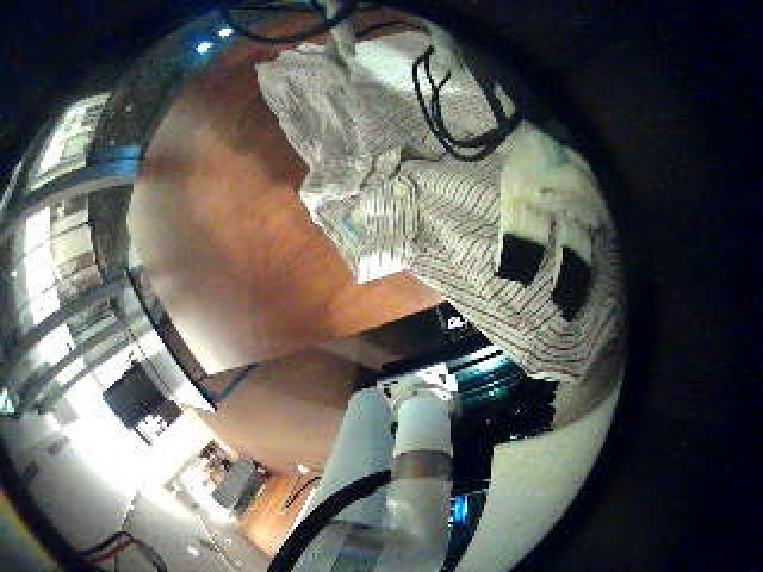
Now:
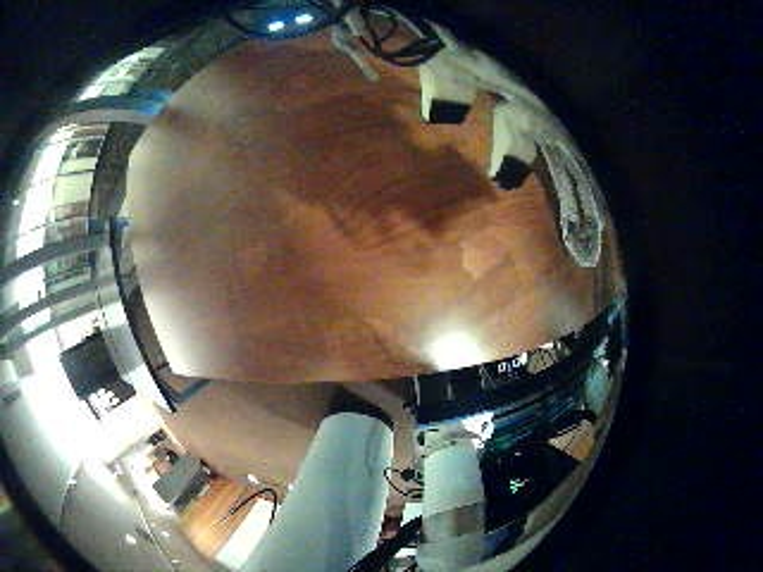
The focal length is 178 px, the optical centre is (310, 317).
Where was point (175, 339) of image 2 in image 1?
[203, 346]
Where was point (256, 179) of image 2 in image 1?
[218, 240]
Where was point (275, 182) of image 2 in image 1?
[227, 241]
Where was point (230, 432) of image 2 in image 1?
[273, 426]
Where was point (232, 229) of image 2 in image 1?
[216, 272]
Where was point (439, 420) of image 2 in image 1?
[397, 373]
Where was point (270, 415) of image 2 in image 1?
[305, 403]
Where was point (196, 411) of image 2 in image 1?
[238, 411]
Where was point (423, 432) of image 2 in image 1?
[386, 385]
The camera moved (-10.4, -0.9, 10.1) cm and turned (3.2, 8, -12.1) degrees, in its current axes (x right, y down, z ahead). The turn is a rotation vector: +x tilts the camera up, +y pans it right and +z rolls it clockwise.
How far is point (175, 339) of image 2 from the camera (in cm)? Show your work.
Same point in image 1: (203, 346)
Lens distortion: too large to triangulate
Estimated depth ≈ 28.6 cm
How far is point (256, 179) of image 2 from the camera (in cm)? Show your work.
Same point in image 1: (218, 240)
Lens distortion: too large to triangulate
Estimated depth ≈ 14.2 cm
